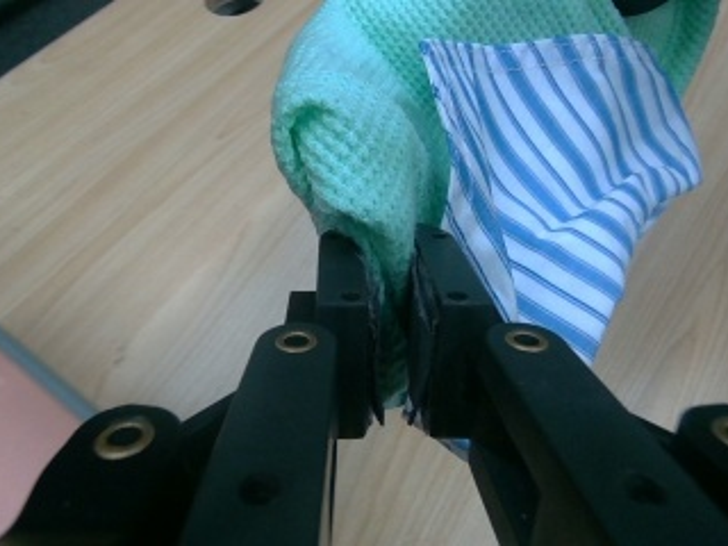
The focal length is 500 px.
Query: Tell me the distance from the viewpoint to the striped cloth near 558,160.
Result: About 12.7 cm from the camera.
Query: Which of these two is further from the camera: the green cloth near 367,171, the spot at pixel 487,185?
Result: The spot at pixel 487,185, by depth.
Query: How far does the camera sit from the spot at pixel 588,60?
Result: About 12.7 cm from the camera.
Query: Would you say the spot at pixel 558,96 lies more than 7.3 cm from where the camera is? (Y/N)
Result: Y
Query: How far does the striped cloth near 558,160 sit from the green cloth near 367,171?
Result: It comes to 5.8 cm.
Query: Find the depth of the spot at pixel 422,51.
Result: Approximately 12.1 cm.
